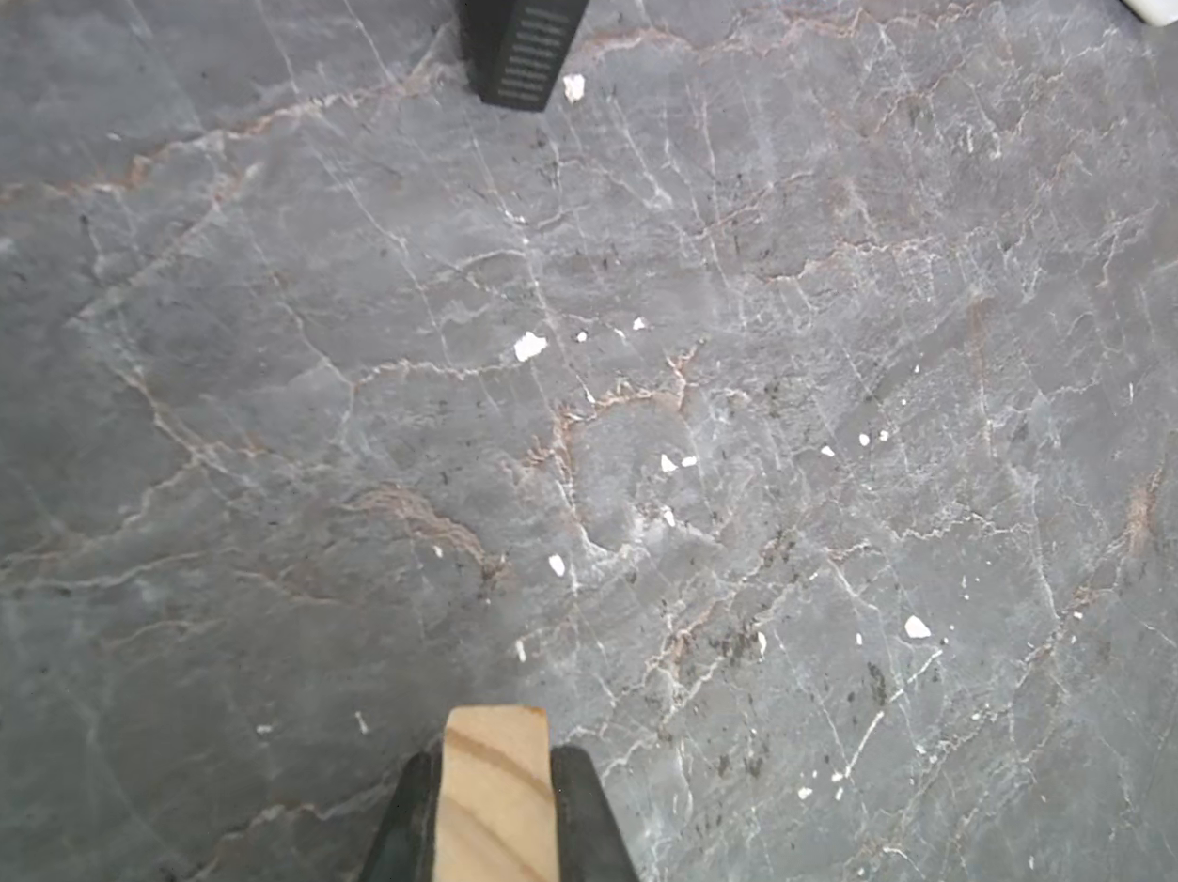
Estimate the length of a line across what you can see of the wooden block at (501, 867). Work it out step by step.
Actual size ≈ 1.3 cm
Edge pixels: (433, 867), (557, 867)
Apparent size = 557 - 433 = 124 px
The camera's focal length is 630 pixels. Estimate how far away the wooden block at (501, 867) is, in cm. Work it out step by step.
Depth = focal length · actual size / apparent size = 630 · 1.3 / 124 = 6.6 cm
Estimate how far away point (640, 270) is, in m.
0.13
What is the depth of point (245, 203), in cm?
9.7
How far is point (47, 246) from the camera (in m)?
0.09
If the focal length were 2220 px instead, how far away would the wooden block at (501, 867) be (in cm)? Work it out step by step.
Depth = focal length · actual size / apparent size = 2220 · 1.3 / 124 = 23.3 cm
